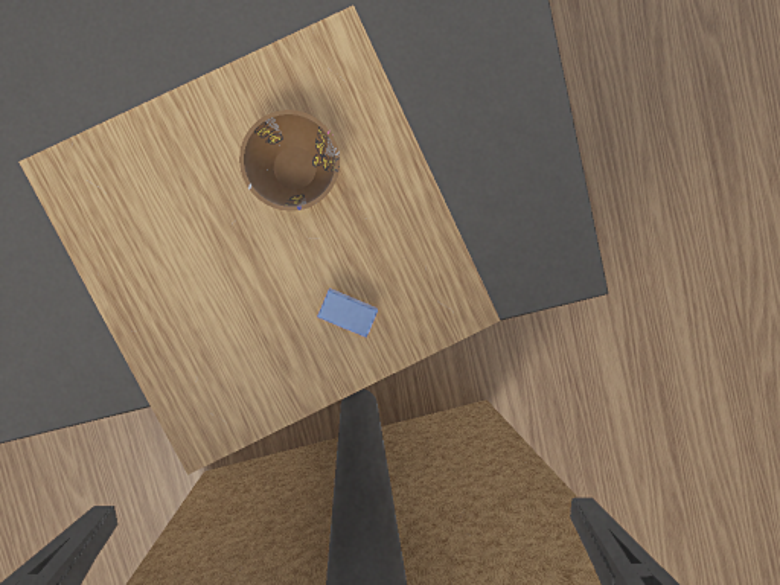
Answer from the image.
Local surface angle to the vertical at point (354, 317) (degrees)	90 deg
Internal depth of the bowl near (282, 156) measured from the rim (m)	0.038 meters
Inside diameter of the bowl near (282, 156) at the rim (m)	0.075 meters
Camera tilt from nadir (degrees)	5 deg
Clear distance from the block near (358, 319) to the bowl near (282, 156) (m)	0.072 meters
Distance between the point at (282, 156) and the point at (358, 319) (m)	0.161 meters
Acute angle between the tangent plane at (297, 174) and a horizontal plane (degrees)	0 deg
